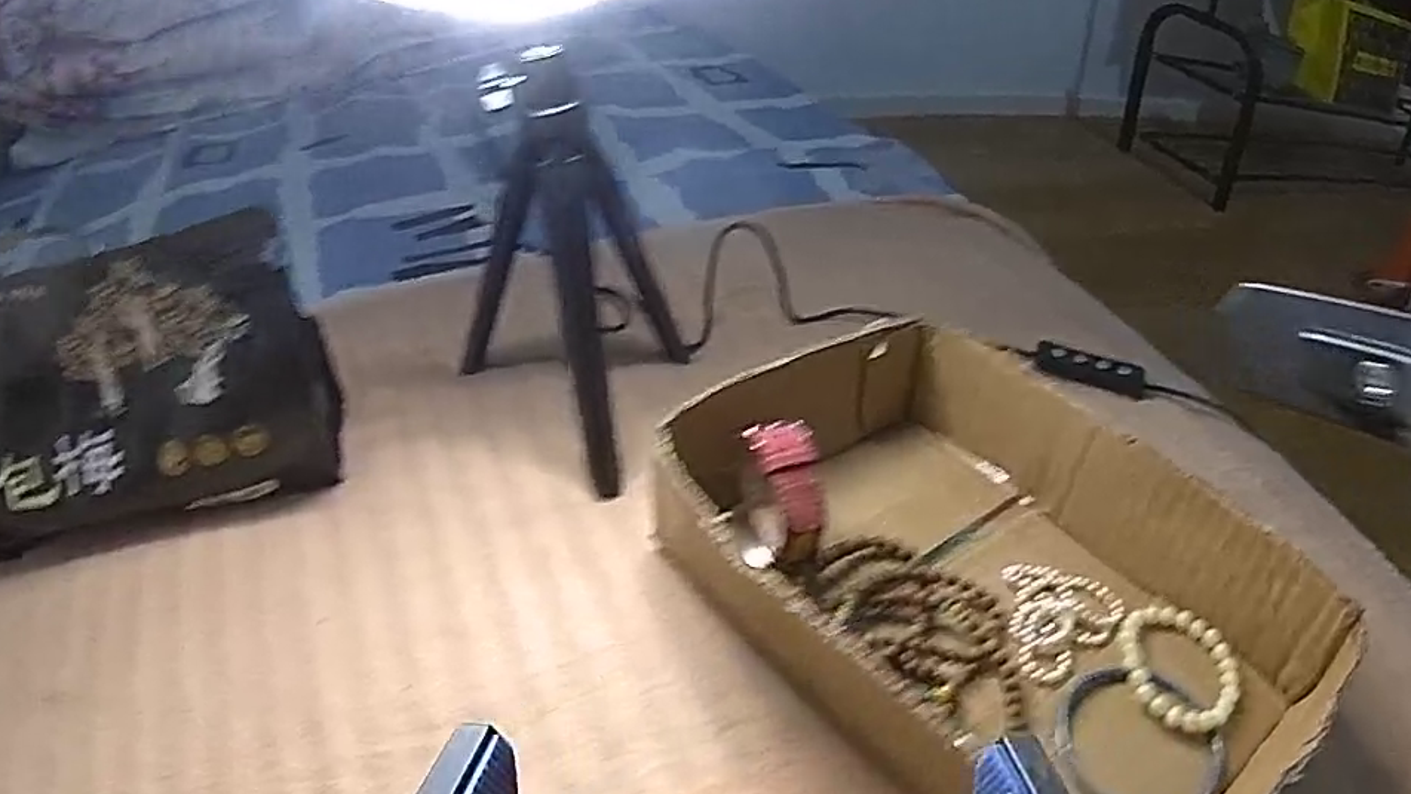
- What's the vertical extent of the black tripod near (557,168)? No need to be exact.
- 0.18 metres
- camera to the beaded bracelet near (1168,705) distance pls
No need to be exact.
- 0.32 metres
